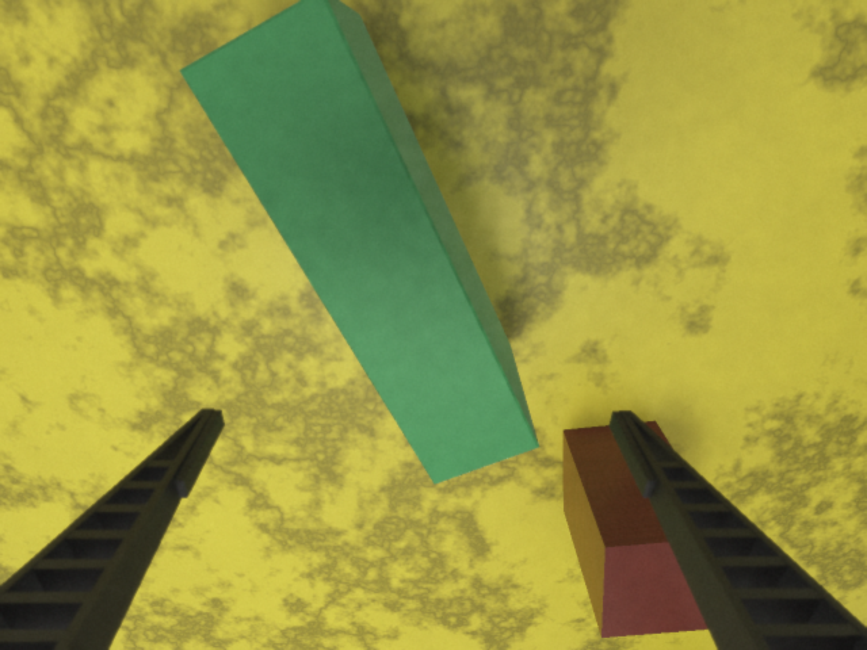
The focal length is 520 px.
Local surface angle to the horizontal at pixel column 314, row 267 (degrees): 0
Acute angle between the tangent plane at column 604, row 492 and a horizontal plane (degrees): 90
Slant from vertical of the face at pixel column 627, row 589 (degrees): 90
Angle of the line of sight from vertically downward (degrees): 27
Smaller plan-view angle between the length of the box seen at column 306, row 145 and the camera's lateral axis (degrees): 65
